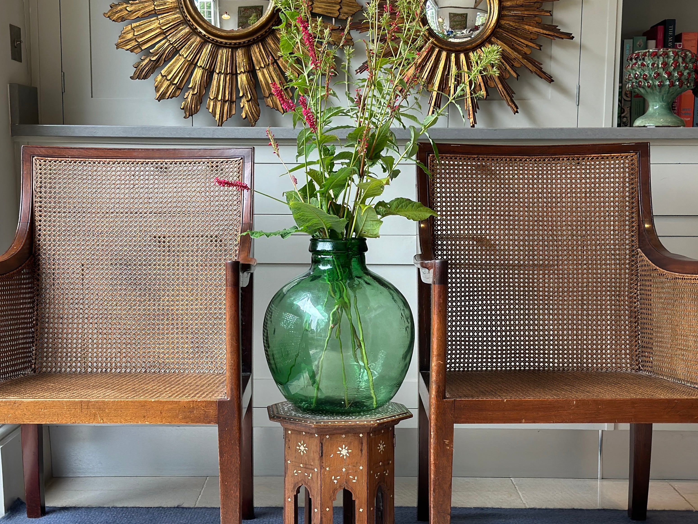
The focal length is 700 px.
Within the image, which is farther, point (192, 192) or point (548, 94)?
point (548, 94)

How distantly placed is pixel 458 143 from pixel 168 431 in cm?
116

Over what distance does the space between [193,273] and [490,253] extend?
0.70m

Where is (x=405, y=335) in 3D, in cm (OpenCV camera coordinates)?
(11, 14, 139)

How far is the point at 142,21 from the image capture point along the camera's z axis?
204 cm

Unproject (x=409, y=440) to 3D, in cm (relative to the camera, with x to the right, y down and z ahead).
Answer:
(17, 52, 202)

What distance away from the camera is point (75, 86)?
81.9 inches

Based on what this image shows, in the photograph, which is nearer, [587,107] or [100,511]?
[100,511]

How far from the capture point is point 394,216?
1.92 metres

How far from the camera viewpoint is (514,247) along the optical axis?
168 centimetres

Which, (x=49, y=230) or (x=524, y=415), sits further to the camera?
(x=49, y=230)

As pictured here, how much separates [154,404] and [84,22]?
4.39 ft

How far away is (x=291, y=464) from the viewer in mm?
1406

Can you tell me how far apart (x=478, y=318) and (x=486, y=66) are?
0.83 meters

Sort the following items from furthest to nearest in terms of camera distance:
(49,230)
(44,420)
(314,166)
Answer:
1. (314,166)
2. (49,230)
3. (44,420)

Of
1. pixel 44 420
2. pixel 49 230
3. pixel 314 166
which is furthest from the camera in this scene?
pixel 314 166

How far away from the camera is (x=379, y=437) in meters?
1.39

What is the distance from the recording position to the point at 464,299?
1.65 m

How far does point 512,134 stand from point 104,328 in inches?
45.7

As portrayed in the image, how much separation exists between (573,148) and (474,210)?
28 centimetres

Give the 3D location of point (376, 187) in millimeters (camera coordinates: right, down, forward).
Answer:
(52, -141, 1335)

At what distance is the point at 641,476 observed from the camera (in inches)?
66.9

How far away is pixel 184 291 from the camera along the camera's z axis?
5.35 feet
